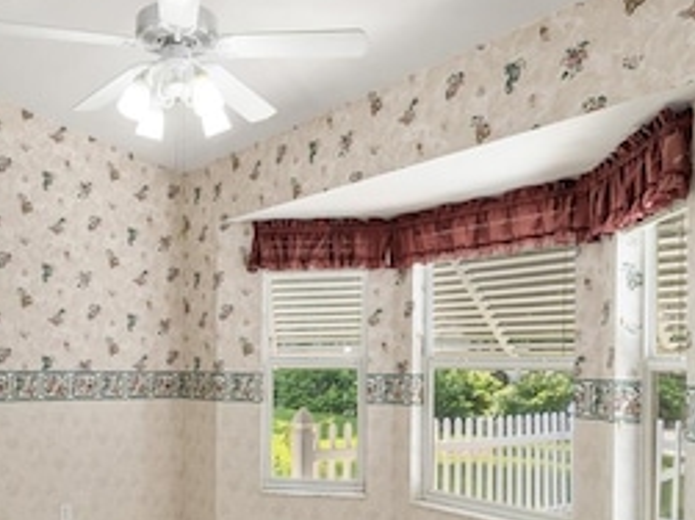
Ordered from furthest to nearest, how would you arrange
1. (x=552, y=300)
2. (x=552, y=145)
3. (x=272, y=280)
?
(x=272, y=280)
(x=552, y=300)
(x=552, y=145)

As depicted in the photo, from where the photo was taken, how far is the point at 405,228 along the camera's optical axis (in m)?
4.16

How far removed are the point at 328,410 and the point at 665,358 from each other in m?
1.88

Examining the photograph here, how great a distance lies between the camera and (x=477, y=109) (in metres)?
3.12

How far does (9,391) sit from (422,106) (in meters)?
2.59

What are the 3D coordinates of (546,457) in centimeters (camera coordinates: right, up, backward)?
(94, -98, -362)

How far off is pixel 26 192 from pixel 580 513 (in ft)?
10.8

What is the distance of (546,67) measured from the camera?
2897mm

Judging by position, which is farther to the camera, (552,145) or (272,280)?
(272,280)

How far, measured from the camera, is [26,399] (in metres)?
3.79

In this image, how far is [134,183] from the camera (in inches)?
176

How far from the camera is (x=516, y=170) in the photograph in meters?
3.45

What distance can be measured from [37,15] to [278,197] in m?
1.51

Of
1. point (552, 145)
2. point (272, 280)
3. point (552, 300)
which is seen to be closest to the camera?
point (552, 145)

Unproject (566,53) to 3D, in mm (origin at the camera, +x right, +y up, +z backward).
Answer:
(722, 685, -2844)

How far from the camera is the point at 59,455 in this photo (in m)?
3.89

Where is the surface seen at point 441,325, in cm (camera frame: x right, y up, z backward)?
(48, -39, -412)

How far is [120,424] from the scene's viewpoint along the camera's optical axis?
4195mm

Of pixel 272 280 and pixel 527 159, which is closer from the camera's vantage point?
pixel 527 159

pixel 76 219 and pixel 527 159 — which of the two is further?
pixel 76 219

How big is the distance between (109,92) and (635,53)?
173 centimetres

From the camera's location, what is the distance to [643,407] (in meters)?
3.16

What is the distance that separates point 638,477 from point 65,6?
300 cm
